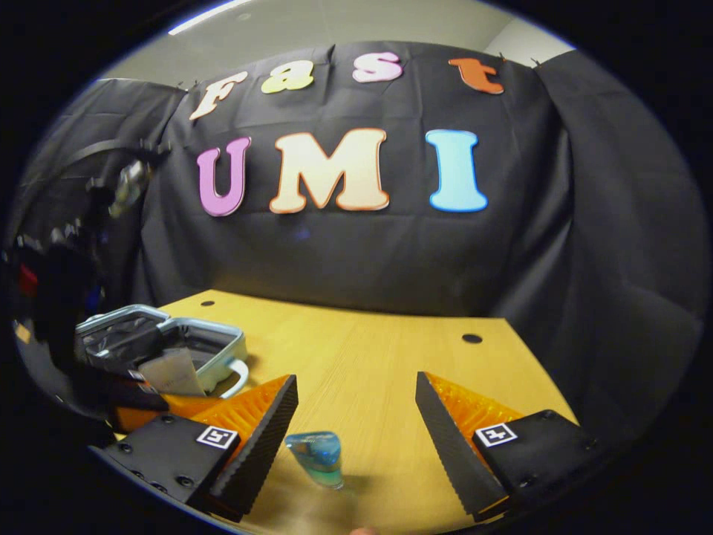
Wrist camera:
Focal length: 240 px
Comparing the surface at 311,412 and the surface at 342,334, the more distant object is the surface at 342,334.
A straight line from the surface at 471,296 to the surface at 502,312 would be 16.1 cm long.
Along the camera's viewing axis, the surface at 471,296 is 72.2 cm out.
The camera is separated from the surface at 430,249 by 70.9 cm.
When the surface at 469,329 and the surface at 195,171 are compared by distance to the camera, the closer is the surface at 469,329.
